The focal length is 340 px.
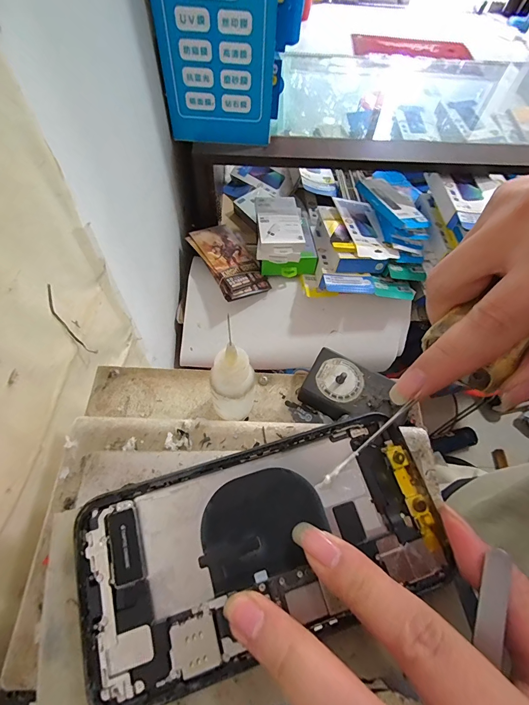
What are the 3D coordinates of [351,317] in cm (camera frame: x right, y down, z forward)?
(22.8, -9.3, 89.1)

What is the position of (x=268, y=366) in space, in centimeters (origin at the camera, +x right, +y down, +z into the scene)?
(1.0, 3.7, 88.9)

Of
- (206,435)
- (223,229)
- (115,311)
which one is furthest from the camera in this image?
(223,229)

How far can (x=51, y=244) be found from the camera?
0.34m

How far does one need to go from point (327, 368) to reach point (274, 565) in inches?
7.18

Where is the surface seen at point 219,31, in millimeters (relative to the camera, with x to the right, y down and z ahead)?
(-79, -570, 603)

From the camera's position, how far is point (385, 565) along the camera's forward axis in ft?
0.47

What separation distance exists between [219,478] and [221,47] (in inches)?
30.54

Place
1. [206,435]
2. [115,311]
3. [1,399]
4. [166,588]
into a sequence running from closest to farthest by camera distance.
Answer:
[166,588], [206,435], [1,399], [115,311]

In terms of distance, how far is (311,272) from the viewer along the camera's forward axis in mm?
882

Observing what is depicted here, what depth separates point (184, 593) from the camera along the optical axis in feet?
0.45

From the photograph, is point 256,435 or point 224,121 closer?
point 256,435

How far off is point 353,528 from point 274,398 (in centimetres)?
17.3

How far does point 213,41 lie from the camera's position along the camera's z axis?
61.6cm

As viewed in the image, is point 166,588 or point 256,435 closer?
point 166,588

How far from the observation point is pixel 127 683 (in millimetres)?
122

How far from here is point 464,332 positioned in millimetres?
143

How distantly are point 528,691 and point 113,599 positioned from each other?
5.98 inches

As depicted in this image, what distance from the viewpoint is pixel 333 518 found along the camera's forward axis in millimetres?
152

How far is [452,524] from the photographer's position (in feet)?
0.47

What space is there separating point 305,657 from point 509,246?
0.576 ft

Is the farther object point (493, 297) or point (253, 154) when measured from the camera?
point (253, 154)

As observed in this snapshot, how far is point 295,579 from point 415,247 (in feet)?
2.80
